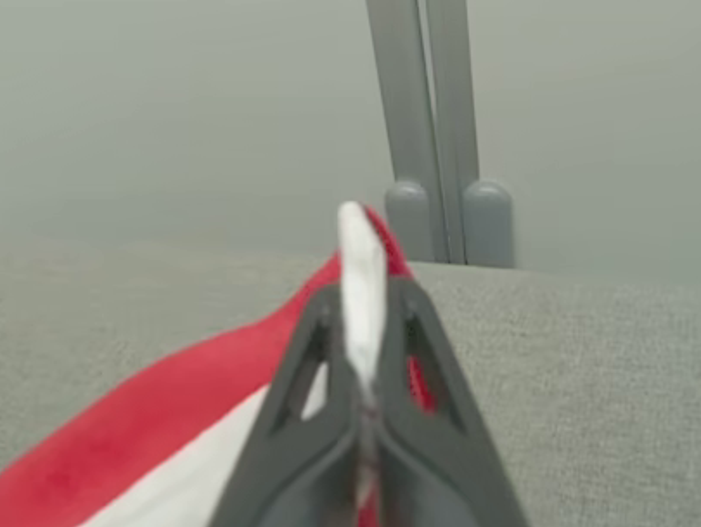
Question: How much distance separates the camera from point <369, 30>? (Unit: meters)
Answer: 0.648 m

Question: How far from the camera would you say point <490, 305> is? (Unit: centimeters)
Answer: 35.7 cm

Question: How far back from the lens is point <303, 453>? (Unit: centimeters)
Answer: 7.9 cm

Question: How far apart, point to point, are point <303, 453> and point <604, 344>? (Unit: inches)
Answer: 10.4 in

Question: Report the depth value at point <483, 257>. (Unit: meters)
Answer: 0.722 m

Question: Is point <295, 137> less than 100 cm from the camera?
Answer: Yes

